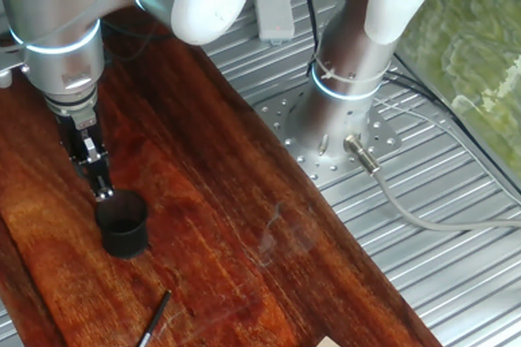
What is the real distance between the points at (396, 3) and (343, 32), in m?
0.107
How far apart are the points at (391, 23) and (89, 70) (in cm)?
47.9
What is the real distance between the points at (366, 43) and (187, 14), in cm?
45.6
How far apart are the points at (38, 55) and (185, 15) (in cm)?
18.6
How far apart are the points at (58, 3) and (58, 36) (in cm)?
4.3
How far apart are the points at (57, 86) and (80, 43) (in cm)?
6.6
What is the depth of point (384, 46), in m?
0.976
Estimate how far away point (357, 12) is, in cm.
92.9
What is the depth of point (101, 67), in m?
0.754
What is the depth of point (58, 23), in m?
0.647
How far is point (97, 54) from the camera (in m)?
0.727
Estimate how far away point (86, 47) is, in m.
0.698
